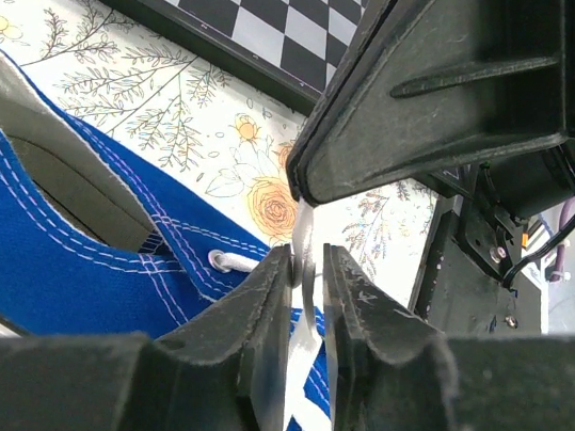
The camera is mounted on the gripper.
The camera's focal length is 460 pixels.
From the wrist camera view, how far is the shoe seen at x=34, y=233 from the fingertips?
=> About 3.2 inches.
